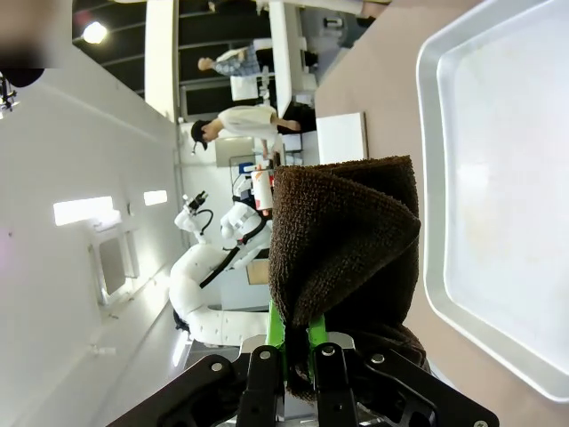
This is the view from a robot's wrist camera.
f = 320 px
**Question:** What depth would a depth sensor at the camera report for the point at (39, 166)?
[a] 0.66 metres
[b] 2.87 metres
[c] 1.08 metres
[d] 1.76 metres
**Answer:** [d] 1.76 metres

**Question:** Find the depth of the point at (412, 410).
[a] 0.17 metres
[b] 0.04 metres
[c] 0.34 metres
[d] 0.08 metres
**Answer:** [d] 0.08 metres

**Question:** how far apart the point at (328, 78) and the point at (207, 76)
[a] 4.72 metres
[b] 3.15 metres
**Answer:** [a] 4.72 metres

**Question:** The point at (328, 78) — depth?
[a] 1.95 metres
[b] 0.90 metres
**Answer:** [b] 0.90 metres

**Question:** does the point at (161, 239) sit closer to the lens than the point at (43, 249) does
[a] No
[b] Yes
**Answer:** [a] No

**Question:** Out of the point at (207, 76) and the point at (28, 255), which one is the farther away?
[a] the point at (207, 76)
[b] the point at (28, 255)
**Answer:** [a] the point at (207, 76)

